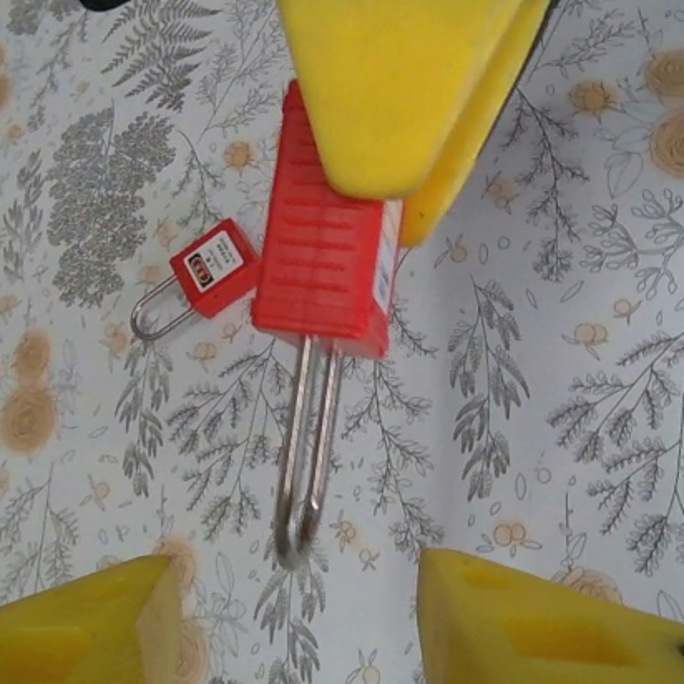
### With 22 in more along my pointing direction, would I still be short of the white label seen at (218,256)?
No

### Need the left-right offset of the white label seen at (218,256) wrt the fingertips. (Unit: inches) Tell me briefly.
Estimate: 1.5 in to the left.

